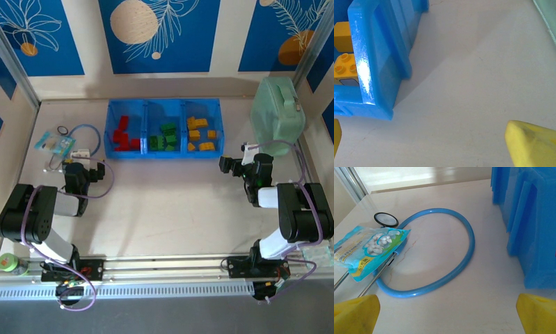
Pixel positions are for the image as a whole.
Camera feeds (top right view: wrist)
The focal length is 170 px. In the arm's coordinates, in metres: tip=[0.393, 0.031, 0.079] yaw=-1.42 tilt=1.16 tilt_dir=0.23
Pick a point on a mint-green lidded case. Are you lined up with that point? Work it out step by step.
Mint-green lidded case: pixel (545, 4)
Going straight down, the gripper lands at: (435, 154)
Error right in the picture ≈ 0.145 m
Error up in the picture ≈ 0.157 m
Picture right, in the arm's axes = (cos(yaw), sin(yaw)) = (cos(-1.42), sin(-1.42)) = (0.150, -0.989)
Picture up, in the arm's axes = (-sin(yaw), cos(yaw)) = (0.989, 0.150)
Move = error right × picture right + error up × picture up = 0.145 × (0.150, -0.989) + 0.157 × (0.989, 0.150) = (0.177, -0.120) m
New position = tip + move = (0.393, 0.031) + (0.177, -0.120) = (0.570, -0.089) m
Length of the move = √(0.177² + (-0.120)²) = 0.214 m
Lined up (within 0.02 m)? 0.214 ≥ 0.02, so no
